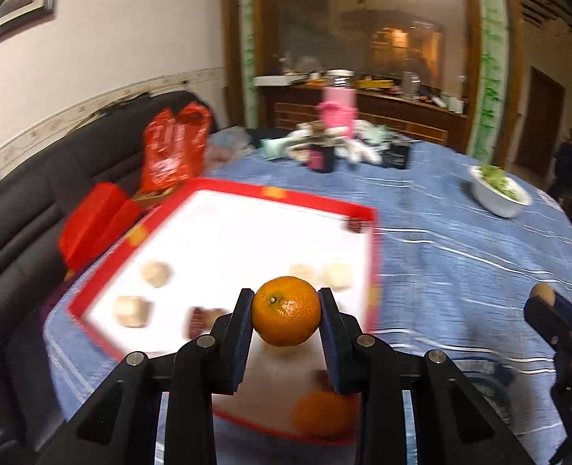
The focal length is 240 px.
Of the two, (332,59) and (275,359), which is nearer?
(275,359)

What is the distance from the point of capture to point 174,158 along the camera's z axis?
2.567 feet

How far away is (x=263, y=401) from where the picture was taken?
0.140 meters

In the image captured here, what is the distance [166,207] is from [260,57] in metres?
1.353

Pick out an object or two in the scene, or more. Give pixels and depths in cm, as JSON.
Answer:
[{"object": "pink jar", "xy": [338, 110], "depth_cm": 46.5}, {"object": "orange mandarin", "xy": [286, 311], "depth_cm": 9.8}, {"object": "red tray", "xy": [281, 196], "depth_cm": 31.7}, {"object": "red bag", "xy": [175, 147], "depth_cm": 77.8}]

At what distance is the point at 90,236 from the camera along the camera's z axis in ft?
1.866

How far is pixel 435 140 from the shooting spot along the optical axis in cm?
99.7

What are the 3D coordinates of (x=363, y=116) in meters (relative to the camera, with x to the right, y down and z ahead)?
(0.402, -0.600, 1.103)

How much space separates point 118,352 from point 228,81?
167.3 cm

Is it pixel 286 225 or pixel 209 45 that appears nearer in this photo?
pixel 286 225

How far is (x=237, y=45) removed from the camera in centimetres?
125.4

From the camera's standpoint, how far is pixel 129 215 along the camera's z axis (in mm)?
683

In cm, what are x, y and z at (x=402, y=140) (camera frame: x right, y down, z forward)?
(24.9, -19.5, 44.8)

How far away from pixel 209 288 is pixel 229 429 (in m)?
0.131

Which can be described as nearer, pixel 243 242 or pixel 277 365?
pixel 277 365

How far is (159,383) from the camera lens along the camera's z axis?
0.062m

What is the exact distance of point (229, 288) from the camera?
0.219 m

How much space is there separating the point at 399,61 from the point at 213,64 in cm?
128.7
